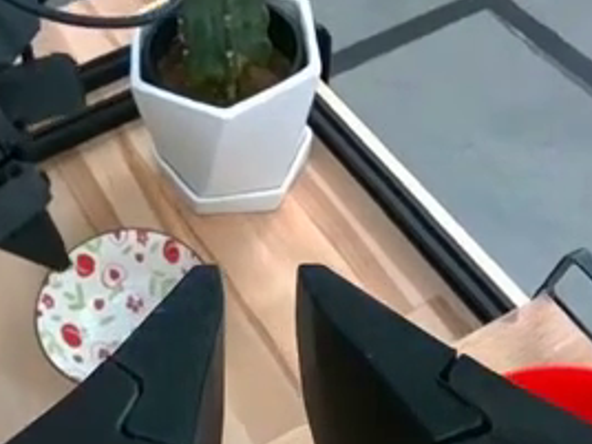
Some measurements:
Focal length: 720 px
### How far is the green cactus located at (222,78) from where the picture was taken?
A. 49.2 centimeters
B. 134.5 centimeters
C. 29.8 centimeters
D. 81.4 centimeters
A

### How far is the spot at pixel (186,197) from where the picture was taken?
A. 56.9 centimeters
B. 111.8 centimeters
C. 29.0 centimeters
A

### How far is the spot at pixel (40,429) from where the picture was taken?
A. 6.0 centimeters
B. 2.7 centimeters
A

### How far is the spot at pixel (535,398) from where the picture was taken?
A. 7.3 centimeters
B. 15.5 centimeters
A

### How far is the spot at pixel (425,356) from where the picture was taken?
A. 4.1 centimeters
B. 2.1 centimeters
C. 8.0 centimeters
C

